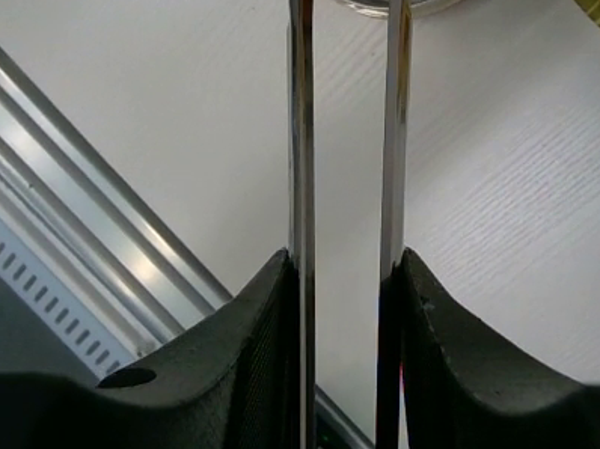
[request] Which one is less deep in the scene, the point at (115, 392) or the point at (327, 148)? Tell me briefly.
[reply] Going with the point at (115, 392).
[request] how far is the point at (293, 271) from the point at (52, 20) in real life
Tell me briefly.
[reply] Roughly 327 mm.
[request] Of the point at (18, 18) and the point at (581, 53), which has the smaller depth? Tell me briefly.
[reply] The point at (581, 53) is in front.
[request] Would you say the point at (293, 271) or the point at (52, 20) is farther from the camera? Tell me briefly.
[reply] the point at (52, 20)
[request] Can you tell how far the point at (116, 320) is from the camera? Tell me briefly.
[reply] Looks like 441 mm.
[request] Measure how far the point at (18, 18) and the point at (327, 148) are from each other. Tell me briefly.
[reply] About 219 mm, straight-line.
